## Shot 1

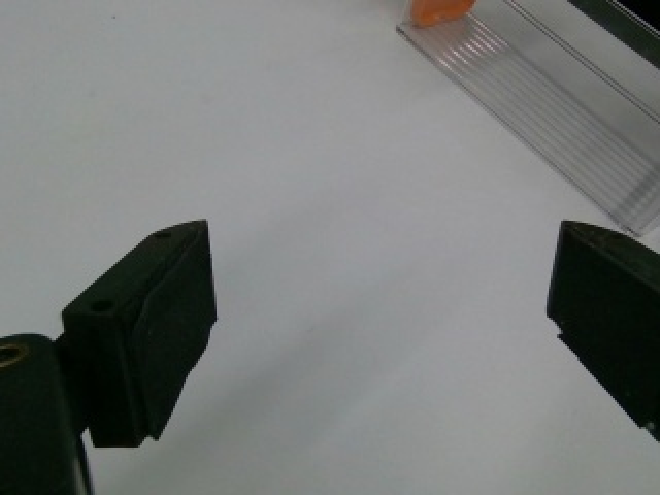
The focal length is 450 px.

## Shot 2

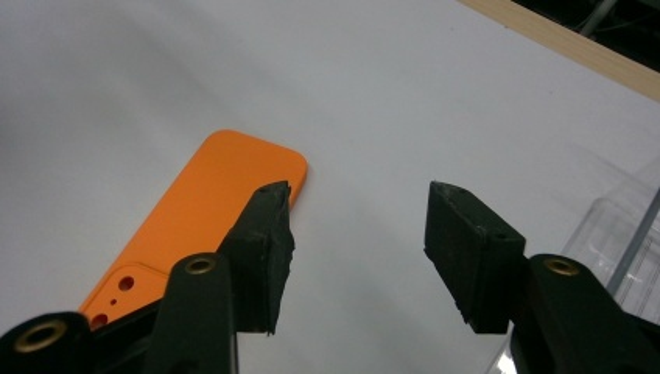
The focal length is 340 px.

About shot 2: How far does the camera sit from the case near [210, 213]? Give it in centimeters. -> 20.1 cm.
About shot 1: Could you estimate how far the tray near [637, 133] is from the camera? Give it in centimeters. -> 36.8 cm.
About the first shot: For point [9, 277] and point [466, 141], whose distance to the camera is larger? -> Point [466, 141].
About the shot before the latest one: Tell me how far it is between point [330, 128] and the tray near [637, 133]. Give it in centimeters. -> 27.5 cm.
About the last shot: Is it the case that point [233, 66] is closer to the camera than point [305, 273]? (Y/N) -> N.
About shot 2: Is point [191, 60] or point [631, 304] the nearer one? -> Point [631, 304].
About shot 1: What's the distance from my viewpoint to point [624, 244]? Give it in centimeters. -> 8.3 cm.
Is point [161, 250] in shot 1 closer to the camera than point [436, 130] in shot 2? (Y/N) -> Y.
